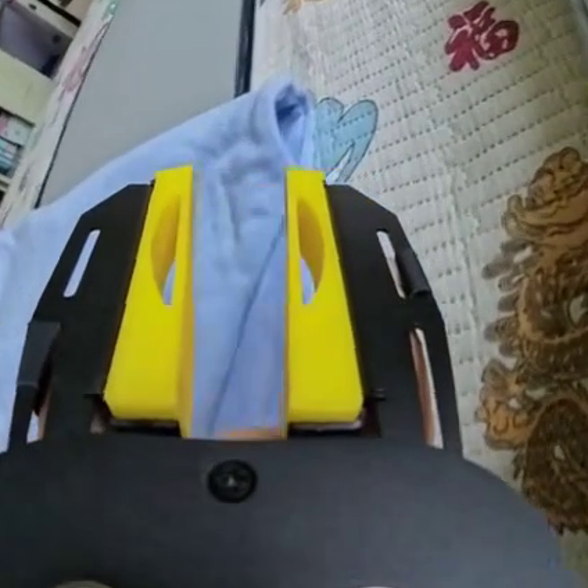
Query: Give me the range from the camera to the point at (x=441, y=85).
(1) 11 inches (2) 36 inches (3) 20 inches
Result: 1
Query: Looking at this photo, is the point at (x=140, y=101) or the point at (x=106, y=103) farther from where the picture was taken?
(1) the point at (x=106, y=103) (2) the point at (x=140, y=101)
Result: 1
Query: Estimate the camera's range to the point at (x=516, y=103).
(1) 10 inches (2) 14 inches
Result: 1
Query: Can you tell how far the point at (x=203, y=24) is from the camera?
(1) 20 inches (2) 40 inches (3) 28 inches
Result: 1
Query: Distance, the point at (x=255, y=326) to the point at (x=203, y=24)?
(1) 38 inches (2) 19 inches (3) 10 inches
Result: 2
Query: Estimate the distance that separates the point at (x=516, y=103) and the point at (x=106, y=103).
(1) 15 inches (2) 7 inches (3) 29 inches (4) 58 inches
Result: 3
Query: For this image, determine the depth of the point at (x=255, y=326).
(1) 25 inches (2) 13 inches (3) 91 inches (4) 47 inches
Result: 2
